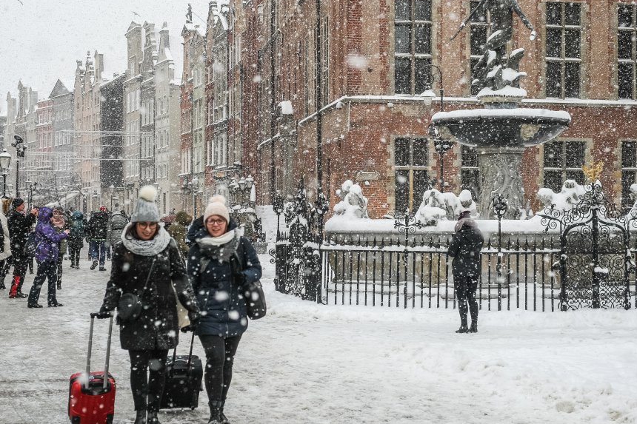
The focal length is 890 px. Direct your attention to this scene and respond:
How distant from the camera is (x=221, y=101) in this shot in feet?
193

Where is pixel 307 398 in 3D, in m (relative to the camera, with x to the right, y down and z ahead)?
(-0.10, 1.69, 8.09)

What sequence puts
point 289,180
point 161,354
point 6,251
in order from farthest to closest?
point 289,180, point 6,251, point 161,354

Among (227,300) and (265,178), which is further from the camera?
(265,178)

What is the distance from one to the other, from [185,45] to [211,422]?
65230 mm

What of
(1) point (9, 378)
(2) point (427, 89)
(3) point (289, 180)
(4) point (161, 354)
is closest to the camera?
(4) point (161, 354)

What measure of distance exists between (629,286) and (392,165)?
13.0m

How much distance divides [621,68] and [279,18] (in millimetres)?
16717

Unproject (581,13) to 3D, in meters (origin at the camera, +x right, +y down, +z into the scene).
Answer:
(8.44, -6.36, 28.45)

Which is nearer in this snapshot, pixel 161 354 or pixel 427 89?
pixel 161 354

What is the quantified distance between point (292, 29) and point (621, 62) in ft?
45.3

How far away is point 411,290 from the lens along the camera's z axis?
16.5m

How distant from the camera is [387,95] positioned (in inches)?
1068

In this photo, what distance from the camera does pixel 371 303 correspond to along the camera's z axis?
1529 cm

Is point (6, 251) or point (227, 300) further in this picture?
point (6, 251)

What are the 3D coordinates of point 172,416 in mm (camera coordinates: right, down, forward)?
(-1184, 1669, 7257)

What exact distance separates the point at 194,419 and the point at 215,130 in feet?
175

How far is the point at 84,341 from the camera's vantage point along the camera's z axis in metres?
11.4

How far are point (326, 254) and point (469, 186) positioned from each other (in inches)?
538

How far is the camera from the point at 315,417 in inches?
289

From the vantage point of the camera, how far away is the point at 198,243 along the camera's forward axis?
696cm

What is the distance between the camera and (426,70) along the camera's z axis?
27.6 meters

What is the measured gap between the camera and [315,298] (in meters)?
15.3
